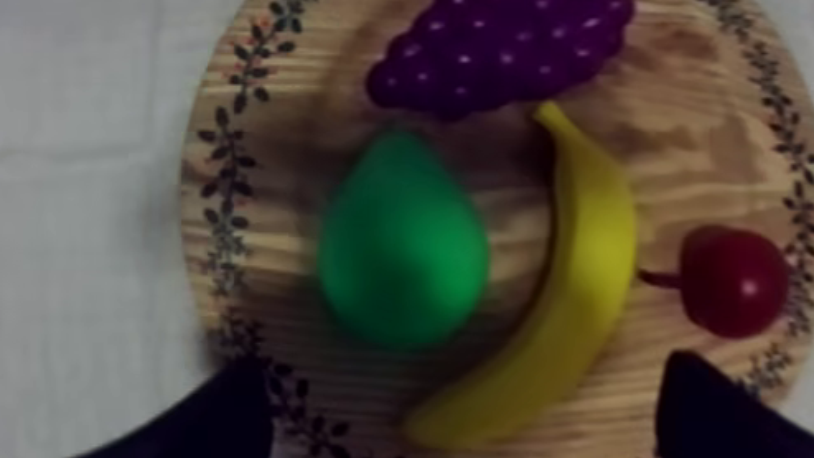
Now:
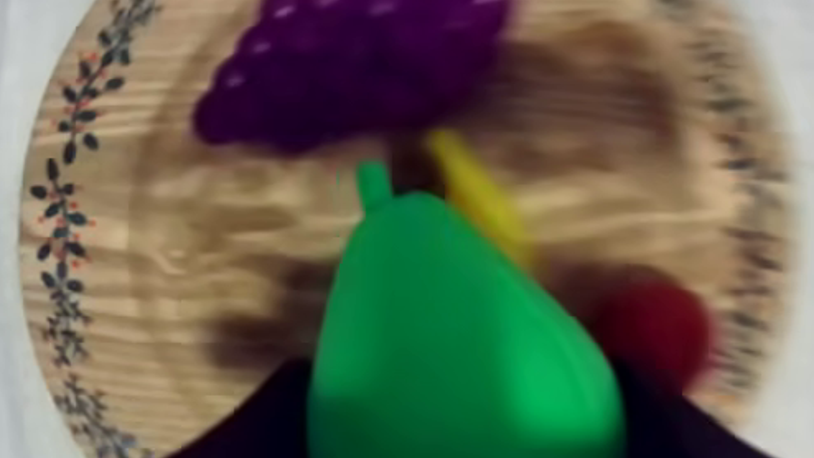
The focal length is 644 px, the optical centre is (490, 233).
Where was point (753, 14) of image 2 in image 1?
[793, 32]
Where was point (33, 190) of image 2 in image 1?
[201, 133]
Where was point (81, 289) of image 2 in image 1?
[246, 225]
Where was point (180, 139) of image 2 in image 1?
[345, 99]
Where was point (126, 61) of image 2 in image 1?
[297, 30]
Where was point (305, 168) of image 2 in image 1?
[459, 132]
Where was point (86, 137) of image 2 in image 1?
[257, 90]
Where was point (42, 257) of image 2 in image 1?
[206, 195]
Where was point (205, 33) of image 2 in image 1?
[368, 14]
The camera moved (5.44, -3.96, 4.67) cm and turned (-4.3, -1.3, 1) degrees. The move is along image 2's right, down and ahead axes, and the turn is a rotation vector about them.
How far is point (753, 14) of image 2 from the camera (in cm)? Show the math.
Same point in image 1: (793, 32)
Lens distortion: too large to triangulate
Estimated depth ~ 24.3 cm
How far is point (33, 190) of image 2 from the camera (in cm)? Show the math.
Same point in image 1: (201, 133)
Lens distortion: too large to triangulate
Estimated depth ~ 19.1 cm
